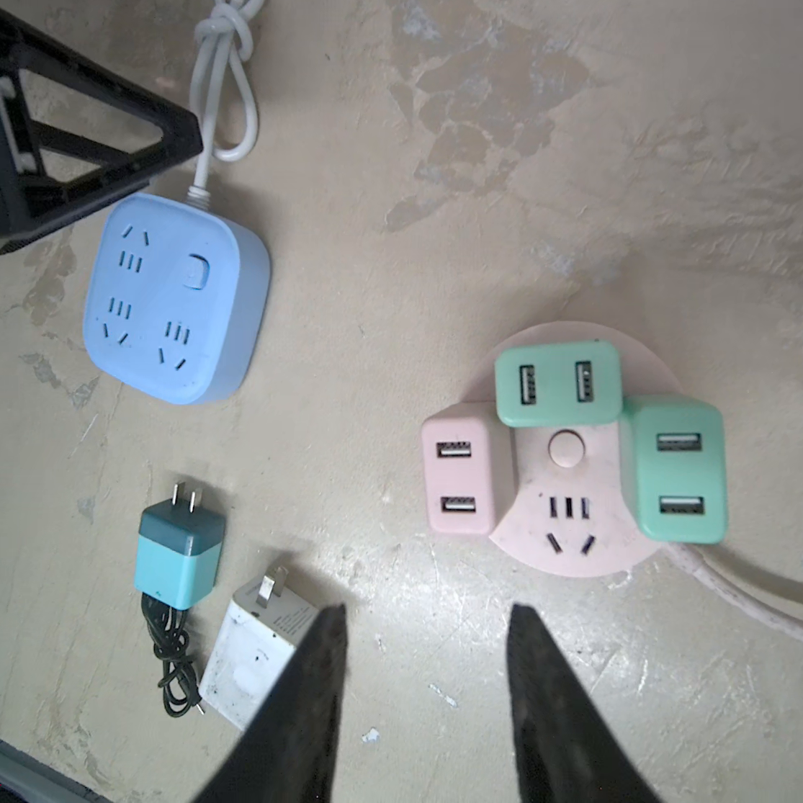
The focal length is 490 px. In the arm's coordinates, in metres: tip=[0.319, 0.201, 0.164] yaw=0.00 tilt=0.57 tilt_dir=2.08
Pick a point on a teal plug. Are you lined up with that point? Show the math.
Teal plug: at (180, 559)
Spot straight below the gripper: (496, 531)
Gap right in the picture ≈ -0.183 m
Gap up in the picture ≈ -0.044 m
Picture right, in the arm's axes = (cos(yaw), sin(yaw)) = (cos(0.00), sin(0.00)) = (1.000, 0.000)
Picture up, in the arm's axes = (-sin(yaw), cos(yaw)) = (0.000, 1.000)
Move = gap right * picture right + gap up * picture up = -0.183 * (1.000, 0.000) + (-0.044) * (0.000, 1.000) = (-0.183, -0.044) m
Goal = tip + move = (0.319, 0.201) + (-0.183, -0.044) = (0.136, 0.157) m
Distance to move = sqrt((-0.183)^2 + (-0.044)^2) = 0.188 m
Lined up (within 0.02 m)? 0.188 >= 0.02, so no
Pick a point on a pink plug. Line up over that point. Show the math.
Pink plug: at (459, 477)
Spot straight below the gripper: (496, 531)
Gap right in the picture ≈ -0.013 m
Gap up in the picture ≈ 0.017 m
Picture right, in the arm's axes = (cos(yaw), sin(yaw)) = (cos(0.00), sin(0.00)) = (1.000, 0.000)
Picture up, in the arm's axes = (-sin(yaw), cos(yaw)) = (0.000, 1.000)
Move = gap right * picture right + gap up * picture up = -0.013 * (1.000, 0.000) + 0.017 * (0.000, 1.000) = (-0.013, 0.017) m
Goal = tip + move = (0.319, 0.201) + (-0.013, 0.017) = (0.306, 0.218) m
Distance to move = sqrt((-0.013)^2 + 0.017^2) = 0.021 m
Already lined up (within 0.02 m)? 0.021 >= 0.02, so no
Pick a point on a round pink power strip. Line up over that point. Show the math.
Round pink power strip: at (567, 529)
Spot straight below the gripper: (496, 531)
Gap right in the picture ≈ 0.022 m
Gap up in the picture ≈ -0.009 m
Picture right, in the arm's axes = (cos(yaw), sin(yaw)) = (cos(0.00), sin(0.00)) = (1.000, 0.000)
Picture up, in the arm's axes = (-sin(yaw), cos(yaw)) = (0.000, 1.000)
Move = gap right * picture right + gap up * picture up = 0.022 * (1.000, 0.000) + (-0.009) * (0.000, 1.000) = (0.022, -0.009) m
Goal = tip + move = (0.319, 0.201) + (0.022, -0.009) = (0.341, 0.192) m
Distance to move = sqrt(0.022^2 + (-0.009)^2) = 0.024 m
Already lined up (within 0.02 m)? 0.024 >= 0.02, so no
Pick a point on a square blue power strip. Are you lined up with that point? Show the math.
Square blue power strip: at (178, 299)
Spot straight below the gripper: (496, 531)
Gap right in the picture ≈ -0.178 m
Gap up in the picture ≈ 0.089 m
Picture right, in the arm's axes = (cos(yaw), sin(yaw)) = (cos(0.00), sin(0.00)) = (1.000, 0.000)
Picture up, in the arm's axes = (-sin(yaw), cos(yaw)) = (0.000, 1.000)
Move = gap right * picture right + gap up * picture up = -0.178 * (1.000, 0.000) + 0.089 * (0.000, 1.000) = (-0.178, 0.089) m
Goal = tip + move = (0.319, 0.201) + (-0.178, 0.089) = (0.141, 0.290) m
Distance to move = sqrt((-0.178)^2 + 0.089^2) = 0.199 m
Lined up (within 0.02 m)? 0.199 >= 0.02, so no
